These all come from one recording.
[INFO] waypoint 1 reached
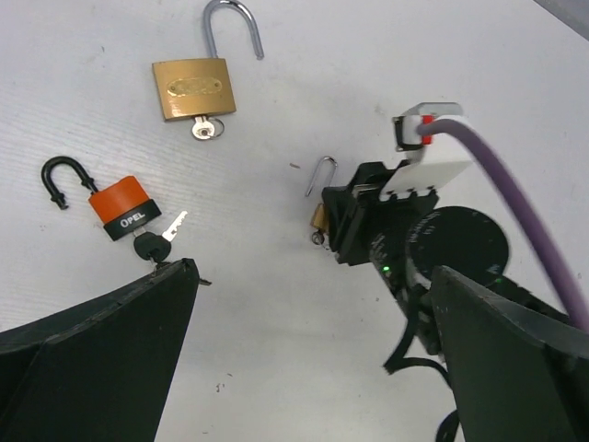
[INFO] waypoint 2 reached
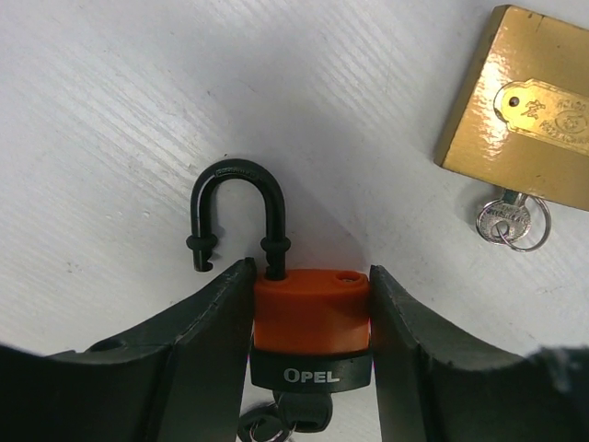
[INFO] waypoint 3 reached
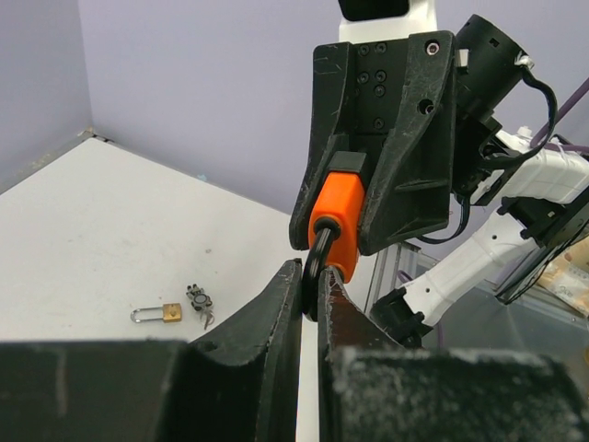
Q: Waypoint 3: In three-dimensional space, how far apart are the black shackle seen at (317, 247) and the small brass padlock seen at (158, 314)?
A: The segment joining the black shackle seen at (317, 247) and the small brass padlock seen at (158, 314) has a length of 57.2 cm.
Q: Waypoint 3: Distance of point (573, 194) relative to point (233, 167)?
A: In the real scene, point (233, 167) and point (573, 194) are separated by 68.9 cm, point to point.
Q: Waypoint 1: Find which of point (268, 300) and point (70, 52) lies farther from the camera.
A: Given point (268, 300) and point (70, 52), the farther one from the lens is point (268, 300).
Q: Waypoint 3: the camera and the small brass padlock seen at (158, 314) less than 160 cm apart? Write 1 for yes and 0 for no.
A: 1
